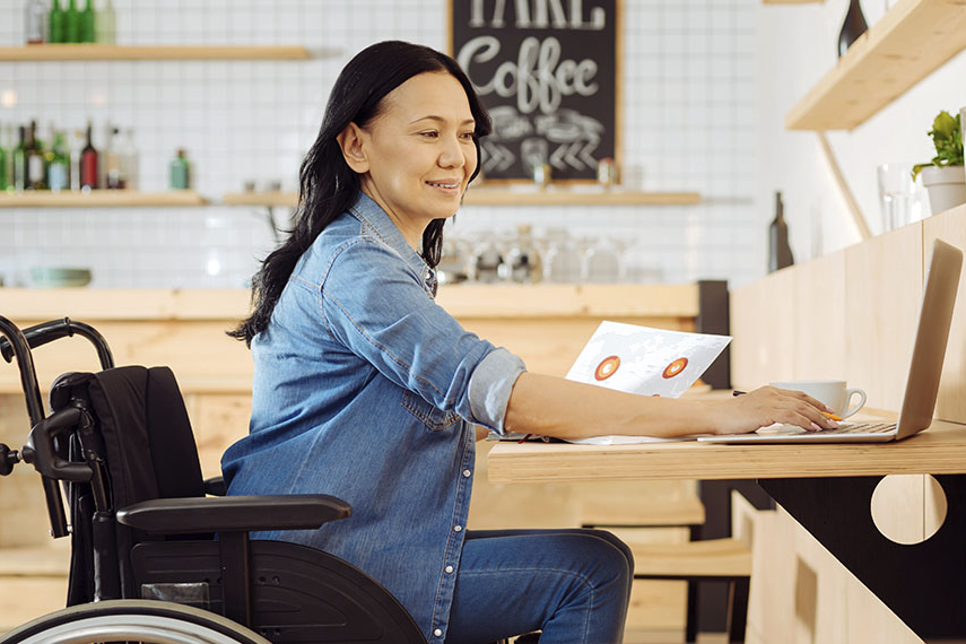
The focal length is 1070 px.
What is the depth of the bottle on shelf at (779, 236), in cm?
301.6
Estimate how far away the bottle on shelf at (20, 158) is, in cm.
424.6
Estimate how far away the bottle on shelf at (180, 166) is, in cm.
428.1
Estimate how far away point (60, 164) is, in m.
4.258
